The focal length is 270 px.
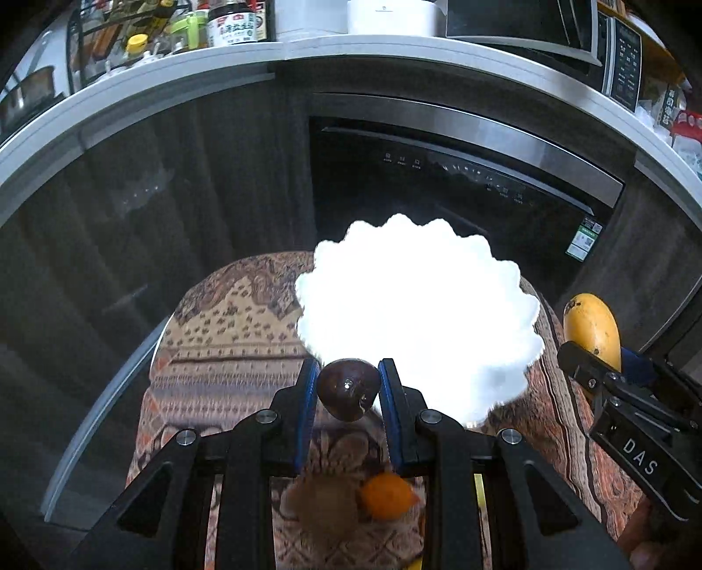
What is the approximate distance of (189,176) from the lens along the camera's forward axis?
335 mm

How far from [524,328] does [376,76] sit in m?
0.44

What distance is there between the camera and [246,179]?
1.474 feet

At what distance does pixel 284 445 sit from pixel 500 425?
10.88 inches

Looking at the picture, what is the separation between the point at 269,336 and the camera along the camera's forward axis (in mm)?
321

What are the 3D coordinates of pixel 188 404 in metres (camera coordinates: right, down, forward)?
(-0.183, 0.124, 0.254)

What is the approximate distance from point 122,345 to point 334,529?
402 millimetres

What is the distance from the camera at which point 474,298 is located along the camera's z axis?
13.35 inches

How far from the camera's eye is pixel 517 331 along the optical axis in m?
0.28

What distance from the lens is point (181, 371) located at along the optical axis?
281 mm

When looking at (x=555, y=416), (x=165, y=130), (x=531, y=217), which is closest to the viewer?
(x=555, y=416)

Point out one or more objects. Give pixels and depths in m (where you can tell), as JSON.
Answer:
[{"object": "patterned cloth", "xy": [228, 342], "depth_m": 0.312}, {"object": "small dark purple fruit", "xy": [348, 389], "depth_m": 0.105}, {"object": "mango", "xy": [591, 327]}, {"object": "white scalloped plate", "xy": [417, 307], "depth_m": 0.346}]

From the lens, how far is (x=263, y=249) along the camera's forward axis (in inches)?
22.89

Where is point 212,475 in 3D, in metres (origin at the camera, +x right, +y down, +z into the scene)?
(-0.040, 0.053, 0.060)

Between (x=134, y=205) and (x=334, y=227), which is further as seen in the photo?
(x=334, y=227)

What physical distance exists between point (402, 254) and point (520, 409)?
10.22 inches

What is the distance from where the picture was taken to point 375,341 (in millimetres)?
309

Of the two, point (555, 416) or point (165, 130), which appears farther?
point (165, 130)
